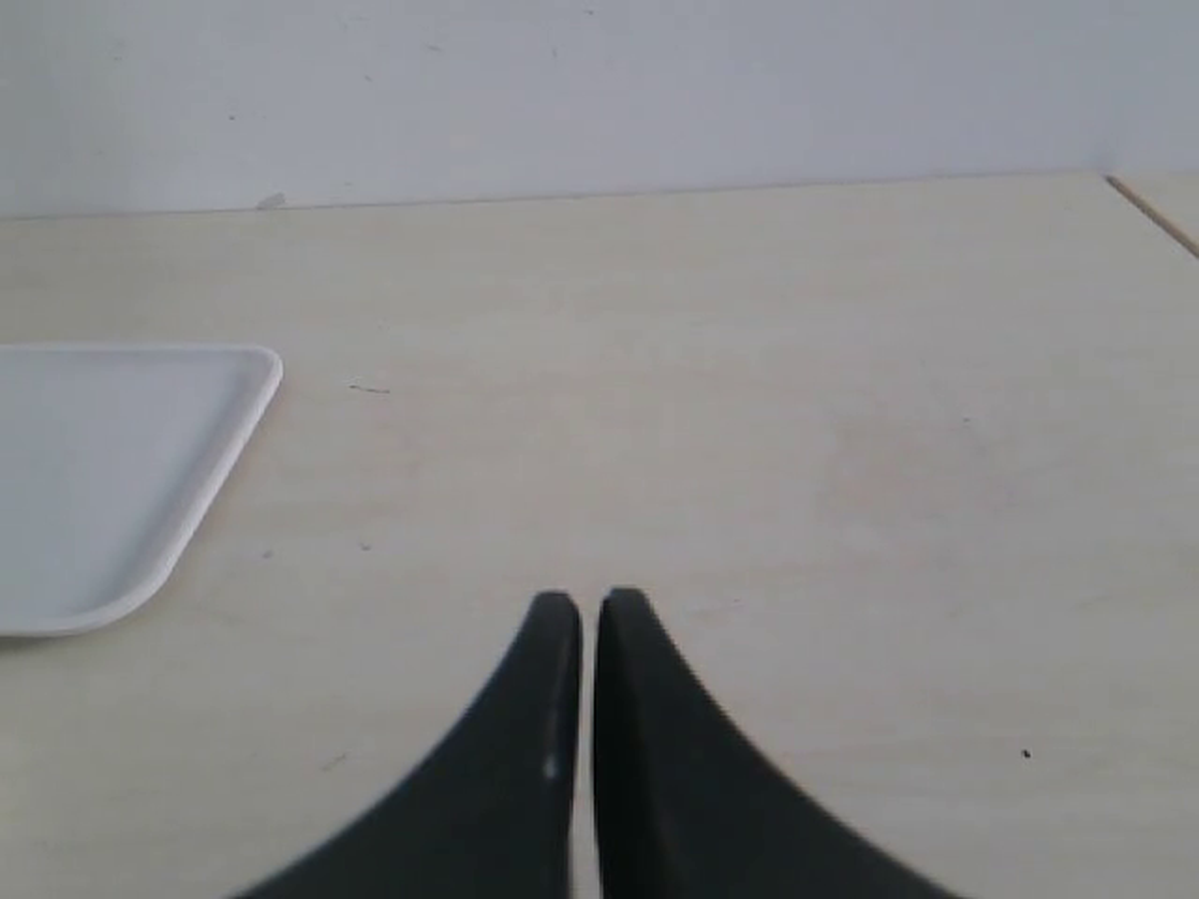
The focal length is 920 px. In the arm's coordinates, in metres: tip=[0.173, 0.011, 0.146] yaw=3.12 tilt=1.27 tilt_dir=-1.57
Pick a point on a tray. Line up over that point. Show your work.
Tray: at (113, 471)
Spot straight below the gripper: below the picture
Gap right in the picture ~ -0.231 m
Gap up in the picture ~ 0.247 m
Picture right, in the arm's axes = (cos(yaw), sin(yaw)) = (cos(3.12), sin(3.12)) = (-1.000, 0.022)
Picture up, in the arm's axes = (-sin(yaw), cos(yaw)) = (-0.022, -1.000)
Move = gap right * picture right + gap up * picture up = -0.231 * (-1.000, 0.022) + 0.247 * (-0.022, -1.000) = (0.226, -0.252) m
Goal = tip + move = (0.173, 0.011) + (0.226, -0.252) = (0.399, -0.241) m
Length of the move = sqrt(0.226**2 + (-0.252)**2) = 0.338 m
Already lined up (within 0.02 m)? 0.338 >= 0.02, so no
